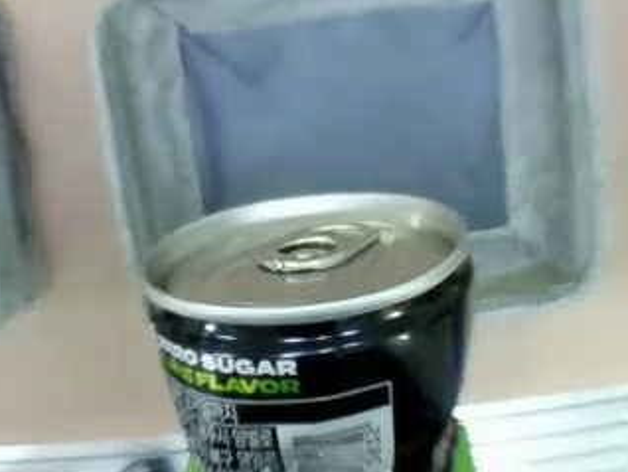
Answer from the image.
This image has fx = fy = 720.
### How far does the camera sit from the dark can located at [314, 372]? (in centimetres)
9.3

### What depth would a depth sensor at the camera report for the surface at [164, 390]? (in centimetres)
51.6

### The surface at [273, 137] is it farther from camera than the surface at [585, 441]?
no

### Check which of the surface at [313, 293] and the surface at [151, 81] is farther from the camera.
surface at [151, 81]

